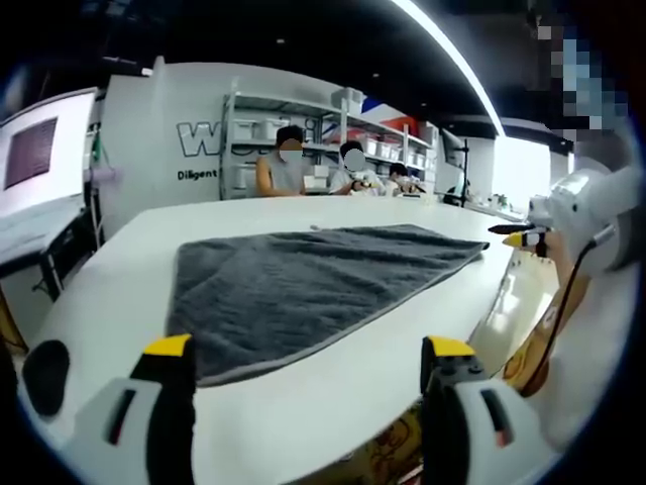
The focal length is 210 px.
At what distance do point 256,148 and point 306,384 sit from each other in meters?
2.713

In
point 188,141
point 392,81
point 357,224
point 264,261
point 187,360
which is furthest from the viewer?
point 392,81

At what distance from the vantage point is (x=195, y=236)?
19.07 inches

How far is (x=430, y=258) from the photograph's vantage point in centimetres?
39.1

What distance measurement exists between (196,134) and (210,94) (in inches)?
23.03

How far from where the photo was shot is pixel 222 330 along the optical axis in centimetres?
18.3

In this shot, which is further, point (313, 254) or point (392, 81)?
point (392, 81)

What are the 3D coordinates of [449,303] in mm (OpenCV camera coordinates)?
(187, 86, 254)

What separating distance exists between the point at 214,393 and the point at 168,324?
101 millimetres

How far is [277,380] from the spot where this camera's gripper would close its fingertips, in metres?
0.071

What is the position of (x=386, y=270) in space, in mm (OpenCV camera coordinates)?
(113, 45, 342)

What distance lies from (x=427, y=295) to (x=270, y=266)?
24.5cm

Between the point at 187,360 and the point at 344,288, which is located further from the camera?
the point at 344,288

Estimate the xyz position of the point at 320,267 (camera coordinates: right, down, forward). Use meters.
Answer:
(0.003, 0.037, 0.336)

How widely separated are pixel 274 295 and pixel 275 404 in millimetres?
145

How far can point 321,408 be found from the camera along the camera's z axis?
12.1 centimetres

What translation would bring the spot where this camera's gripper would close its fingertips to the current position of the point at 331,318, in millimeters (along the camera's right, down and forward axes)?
(17, 31, 97)

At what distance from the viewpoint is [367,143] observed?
3214 millimetres

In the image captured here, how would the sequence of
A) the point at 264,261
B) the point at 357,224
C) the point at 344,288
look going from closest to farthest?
the point at 344,288
the point at 264,261
the point at 357,224

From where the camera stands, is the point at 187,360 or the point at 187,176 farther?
the point at 187,176

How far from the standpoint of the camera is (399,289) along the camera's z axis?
0.280 metres

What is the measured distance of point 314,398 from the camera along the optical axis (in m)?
0.130

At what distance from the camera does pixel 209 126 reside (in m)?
2.106

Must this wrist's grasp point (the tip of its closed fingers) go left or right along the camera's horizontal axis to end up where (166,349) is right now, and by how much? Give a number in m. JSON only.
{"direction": "left", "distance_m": 0.075}

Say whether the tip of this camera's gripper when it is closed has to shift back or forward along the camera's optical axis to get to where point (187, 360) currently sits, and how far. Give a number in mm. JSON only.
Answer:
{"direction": "back", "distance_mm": 44}

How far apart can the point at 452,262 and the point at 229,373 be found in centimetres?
43.5

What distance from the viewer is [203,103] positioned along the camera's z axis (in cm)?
195.2
